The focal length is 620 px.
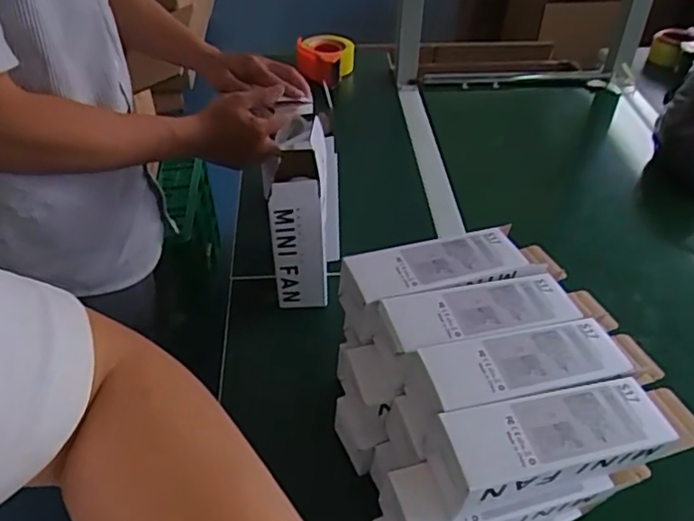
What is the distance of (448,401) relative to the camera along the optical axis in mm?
479

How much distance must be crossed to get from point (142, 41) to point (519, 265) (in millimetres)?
661

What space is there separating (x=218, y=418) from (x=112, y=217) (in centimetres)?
59.8

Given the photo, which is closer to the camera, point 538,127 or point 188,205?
point 538,127

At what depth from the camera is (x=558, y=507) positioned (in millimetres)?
502

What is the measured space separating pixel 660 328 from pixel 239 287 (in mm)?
554

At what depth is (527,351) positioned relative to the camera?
1.713ft

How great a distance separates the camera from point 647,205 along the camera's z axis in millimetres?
1145

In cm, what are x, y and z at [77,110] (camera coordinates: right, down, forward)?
(-28.7, -15.9, 65.8)

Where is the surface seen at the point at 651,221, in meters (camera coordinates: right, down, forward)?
(0.570, -0.073, 1.160)

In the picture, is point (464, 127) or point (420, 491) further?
point (464, 127)

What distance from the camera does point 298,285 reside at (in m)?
0.78

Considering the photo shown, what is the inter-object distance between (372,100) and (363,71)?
7.9 cm

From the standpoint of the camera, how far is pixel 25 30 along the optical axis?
62.5cm

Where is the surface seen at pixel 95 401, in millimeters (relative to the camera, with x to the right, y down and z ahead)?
(-113, 63, 277)

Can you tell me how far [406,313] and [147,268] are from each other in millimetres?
483

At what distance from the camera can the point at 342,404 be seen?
24.75 inches

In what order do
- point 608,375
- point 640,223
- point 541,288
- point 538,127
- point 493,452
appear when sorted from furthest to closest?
point 538,127
point 640,223
point 541,288
point 608,375
point 493,452

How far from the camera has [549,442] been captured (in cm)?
45.7

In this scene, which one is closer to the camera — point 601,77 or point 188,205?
point 601,77

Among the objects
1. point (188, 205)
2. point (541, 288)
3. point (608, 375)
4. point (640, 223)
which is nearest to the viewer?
point (608, 375)

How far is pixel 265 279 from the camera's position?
836 millimetres

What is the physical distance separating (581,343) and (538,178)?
955mm
